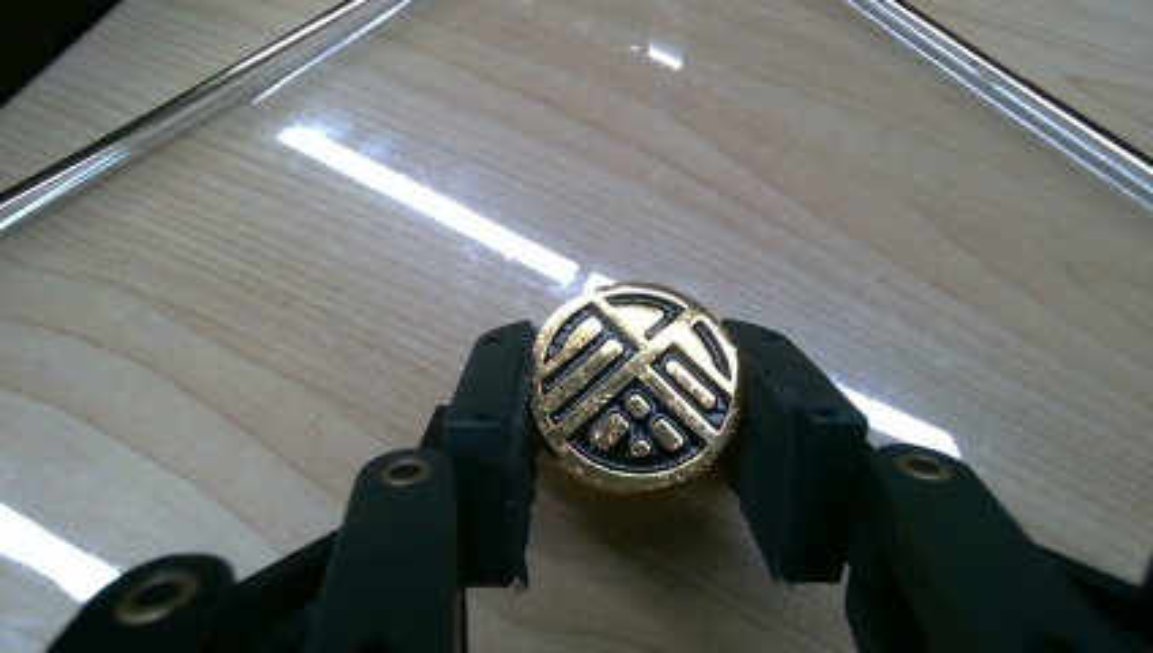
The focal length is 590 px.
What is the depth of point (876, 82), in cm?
14.8
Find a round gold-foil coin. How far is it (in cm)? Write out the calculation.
Position in the image: (637, 401)
Edge pixels: (534, 387), (741, 387)
Apparent span = 741 − 534 = 207 px
Real span ≈ 2.8 cm
Distance from the camera = focal length × real span / apparent span = 590 × 2.8 / 207 = 8.0 cm
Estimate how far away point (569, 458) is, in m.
0.079
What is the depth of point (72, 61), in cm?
15.3
